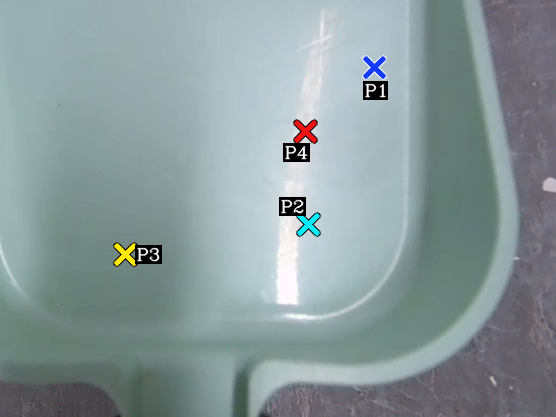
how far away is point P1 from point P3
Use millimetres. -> About 86 mm
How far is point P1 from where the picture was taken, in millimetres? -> About 126 mm
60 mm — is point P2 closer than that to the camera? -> No
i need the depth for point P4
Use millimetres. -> About 122 mm
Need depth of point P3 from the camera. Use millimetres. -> About 114 mm
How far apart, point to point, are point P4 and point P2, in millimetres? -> About 24 mm
